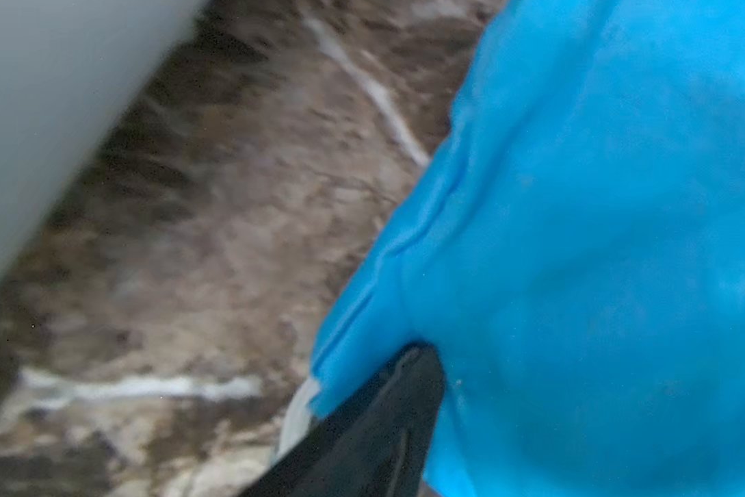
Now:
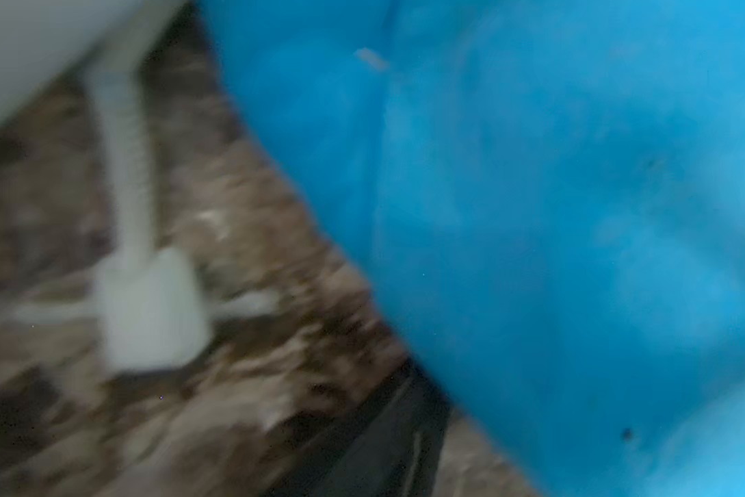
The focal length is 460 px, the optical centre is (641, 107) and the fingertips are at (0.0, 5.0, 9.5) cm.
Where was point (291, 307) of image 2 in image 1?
[271, 390]
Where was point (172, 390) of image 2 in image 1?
[192, 453]
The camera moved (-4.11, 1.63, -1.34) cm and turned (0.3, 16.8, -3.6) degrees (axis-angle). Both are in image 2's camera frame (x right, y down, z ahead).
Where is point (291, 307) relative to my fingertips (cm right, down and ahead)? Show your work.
Match in image 1: (271, 390)
Lens distortion: small
Without the rotation = (271, 390) rotated by (-0.3, -16.8, 3.6) degrees = (-62, 466)
Shift in x = -62 − 291 = -353 px
Pixels from centre = -62 − 641 = -703 px
Depth = (focal length × move right − pixels from centre × move ahead) / shift = (460 × (-4.11) − (-703) × (-1.34)) / (-353) = (-1890.6 − 942.02) / (-353) = -2832.62 / (-353) = 8.0 cm
Right of the camera ≈ -6.1 cm
Down from the camera ≈ 3.3 cm
Offset = (right, down, depth) − fingertips = (-6.1, 3.3, 8.0) − (0.0, 5.0, 9.5) = (-6.1, -1.7, -1.5) cm
Between the fingers? no
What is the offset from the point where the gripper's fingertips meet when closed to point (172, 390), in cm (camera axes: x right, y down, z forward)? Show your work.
Match in image 1: (192, 453)
Lens distortion: small
Without the rotation = (192, 453) rotated by (-0.3, -16.8, 3.6) degrees = (-236, 581)
Shift in x = -236 − 172 = -408 px
Pixels from centre = -236 − 641 = -877 px
Depth = (focal length × move right − pixels from centre × move ahead) / shift = (460 × (-4.11) − (-877) × (-1.34)) / (-408) = (-1890.6 − 1175.18) / (-408) = -3065.78 / (-408) = 7.5 cm
Right of the camera ≈ -7.7 cm
Down from the camera ≈ 4.3 cm
Offset = (right, down, depth) − fingertips = (-7.7, 4.3, 7.5) − (0.0, 5.0, 9.5) = (-7.7, -0.7, -2.0) cm
Between the fingers? no
